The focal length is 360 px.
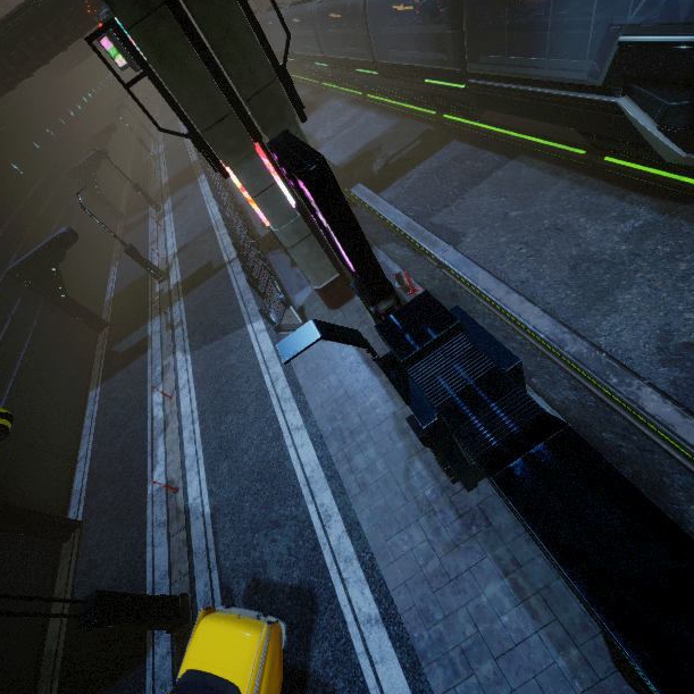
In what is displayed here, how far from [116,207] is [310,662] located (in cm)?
4102

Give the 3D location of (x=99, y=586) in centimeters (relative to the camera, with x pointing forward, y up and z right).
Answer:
(1065, -689, -713)

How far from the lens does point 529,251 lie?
475 inches

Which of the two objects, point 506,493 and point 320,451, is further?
point 320,451

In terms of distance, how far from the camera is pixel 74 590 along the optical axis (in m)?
11.0

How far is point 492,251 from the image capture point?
42.0ft

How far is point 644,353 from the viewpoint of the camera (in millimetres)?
8760

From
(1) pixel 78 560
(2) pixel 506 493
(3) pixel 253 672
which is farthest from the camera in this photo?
(1) pixel 78 560

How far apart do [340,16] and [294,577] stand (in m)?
27.8

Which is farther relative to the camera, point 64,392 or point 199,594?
point 64,392

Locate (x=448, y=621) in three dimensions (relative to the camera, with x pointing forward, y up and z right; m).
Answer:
(6.70, -5.02, 1.85)

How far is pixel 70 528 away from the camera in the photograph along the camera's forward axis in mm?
12334

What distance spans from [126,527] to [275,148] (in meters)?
11.8

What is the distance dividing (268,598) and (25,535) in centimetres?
864

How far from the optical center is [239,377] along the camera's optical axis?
43.4ft

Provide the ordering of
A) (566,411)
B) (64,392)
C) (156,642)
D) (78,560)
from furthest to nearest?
1. (64,392)
2. (78,560)
3. (156,642)
4. (566,411)

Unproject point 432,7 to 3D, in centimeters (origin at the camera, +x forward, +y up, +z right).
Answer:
(1501, 1427, 358)

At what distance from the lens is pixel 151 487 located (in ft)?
39.4

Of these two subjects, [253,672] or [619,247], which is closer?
[253,672]

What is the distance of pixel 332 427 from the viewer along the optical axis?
1022 cm

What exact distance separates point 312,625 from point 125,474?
8951mm

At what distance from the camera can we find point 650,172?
11.5 m

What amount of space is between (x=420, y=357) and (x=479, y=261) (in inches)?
328
